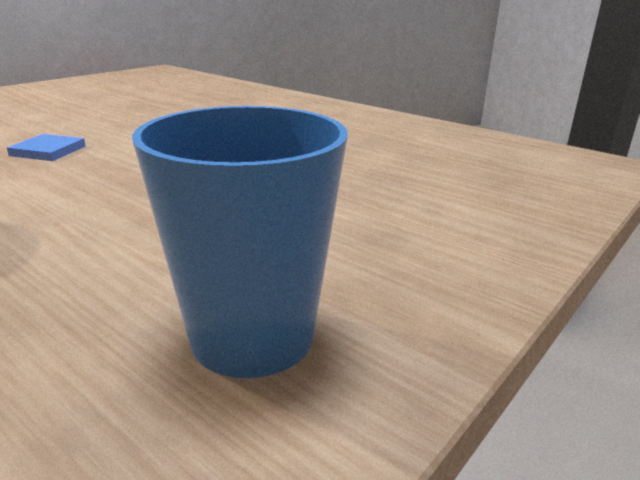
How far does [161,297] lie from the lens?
0.906 feet

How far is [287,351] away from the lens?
0.731 feet

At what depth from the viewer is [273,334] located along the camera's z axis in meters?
0.213

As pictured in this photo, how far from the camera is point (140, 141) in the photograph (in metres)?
0.189

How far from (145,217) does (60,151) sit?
0.163 m

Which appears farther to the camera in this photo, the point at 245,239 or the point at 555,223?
the point at 555,223

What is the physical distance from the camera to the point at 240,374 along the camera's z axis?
0.729ft

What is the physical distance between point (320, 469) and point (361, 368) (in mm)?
55

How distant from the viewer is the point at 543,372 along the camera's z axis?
159.0 centimetres

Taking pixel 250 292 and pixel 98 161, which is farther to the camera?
pixel 98 161

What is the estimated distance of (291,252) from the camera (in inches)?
7.64

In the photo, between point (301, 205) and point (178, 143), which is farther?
point (178, 143)

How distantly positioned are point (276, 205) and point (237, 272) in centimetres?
3.0

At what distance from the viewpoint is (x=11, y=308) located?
0.265 meters

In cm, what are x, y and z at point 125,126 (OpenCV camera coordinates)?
(-20.5, -12.0, 56.2)

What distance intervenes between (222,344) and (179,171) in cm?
7.6

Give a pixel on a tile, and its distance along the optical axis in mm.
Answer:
(46, 147), 468 mm

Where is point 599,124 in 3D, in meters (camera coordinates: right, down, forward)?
(0.771, -0.319, 1.470)
